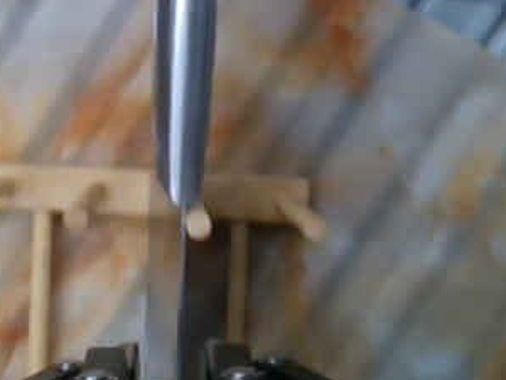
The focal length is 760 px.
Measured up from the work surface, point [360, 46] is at 0.0cm.
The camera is 37.0cm above the work surface.
